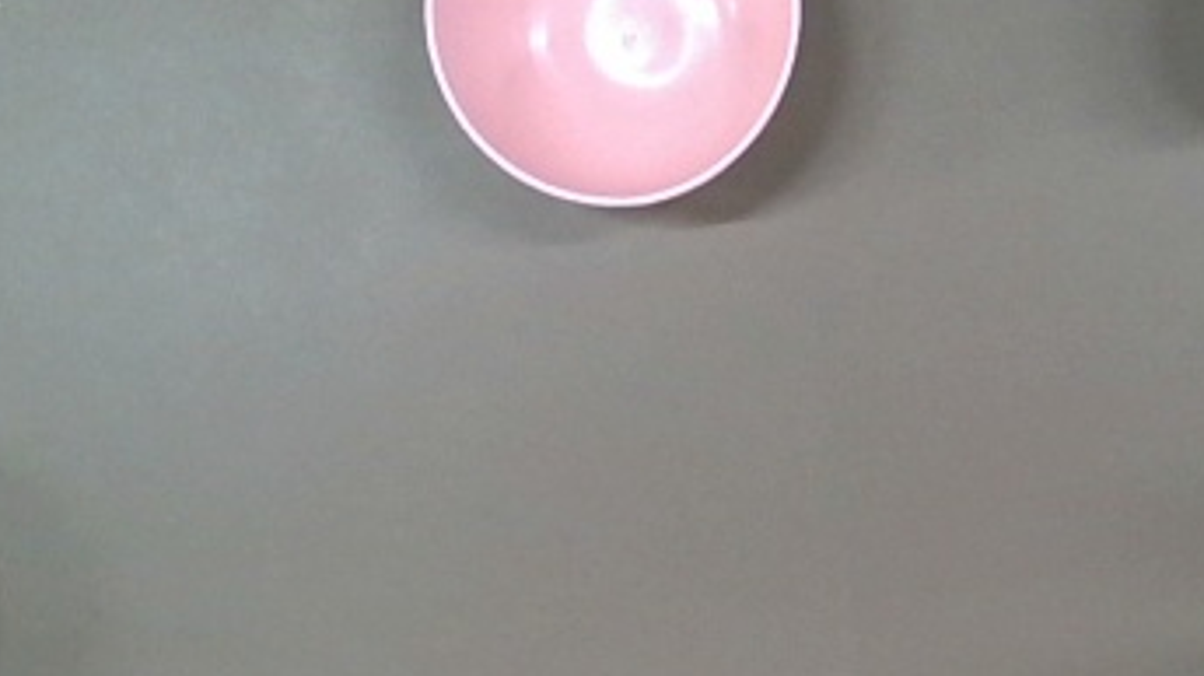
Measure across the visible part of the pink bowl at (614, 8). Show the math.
True size ~ 13.6 cm
Edges: (428, 10), (799, 10)
Size in pixels = 799 - 428 = 371 px
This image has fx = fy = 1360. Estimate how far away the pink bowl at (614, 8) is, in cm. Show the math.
Depth = focal length * true size / size in pixels = 1360 * 13.6 / 371 = 49.9 cm
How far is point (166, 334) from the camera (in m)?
0.570
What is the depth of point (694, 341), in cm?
55.1
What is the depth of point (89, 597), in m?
0.592
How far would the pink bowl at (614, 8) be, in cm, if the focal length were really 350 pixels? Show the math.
Depth = focal length * true size / size in pixels = 350 * 13.6 / 371 = 12.8 cm
